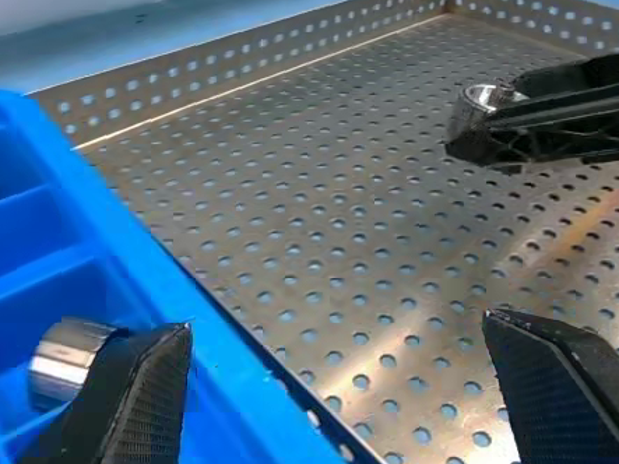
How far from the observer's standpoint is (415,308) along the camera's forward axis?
0.240 meters

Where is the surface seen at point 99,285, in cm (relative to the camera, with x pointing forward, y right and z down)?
(21.5, -8.4, 2.2)

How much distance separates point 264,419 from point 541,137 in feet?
0.512

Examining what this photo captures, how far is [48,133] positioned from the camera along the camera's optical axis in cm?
23.7

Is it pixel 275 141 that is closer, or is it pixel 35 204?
pixel 35 204

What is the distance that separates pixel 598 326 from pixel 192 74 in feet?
0.956

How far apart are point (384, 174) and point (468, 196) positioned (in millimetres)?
48

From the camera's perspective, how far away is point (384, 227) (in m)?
0.285

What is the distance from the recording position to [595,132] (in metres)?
0.205

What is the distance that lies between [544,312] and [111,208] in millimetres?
186

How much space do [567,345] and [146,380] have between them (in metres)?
0.062

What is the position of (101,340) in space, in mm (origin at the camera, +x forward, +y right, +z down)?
(181, -71, 37)

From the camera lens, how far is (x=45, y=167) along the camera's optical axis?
0.730 ft

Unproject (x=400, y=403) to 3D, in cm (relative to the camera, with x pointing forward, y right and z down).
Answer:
(20.3, 3.4, 6.5)

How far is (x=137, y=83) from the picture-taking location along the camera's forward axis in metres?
0.357

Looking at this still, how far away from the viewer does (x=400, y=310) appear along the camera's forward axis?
239 mm

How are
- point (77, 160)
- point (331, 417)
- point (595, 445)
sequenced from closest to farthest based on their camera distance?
point (595, 445) < point (331, 417) < point (77, 160)

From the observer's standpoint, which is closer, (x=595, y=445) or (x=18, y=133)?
(x=595, y=445)

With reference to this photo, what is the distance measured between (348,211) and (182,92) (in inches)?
6.47

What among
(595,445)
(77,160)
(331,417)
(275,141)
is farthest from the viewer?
(275,141)

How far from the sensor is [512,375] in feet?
0.318

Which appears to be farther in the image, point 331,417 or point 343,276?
point 343,276

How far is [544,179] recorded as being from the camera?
0.319m
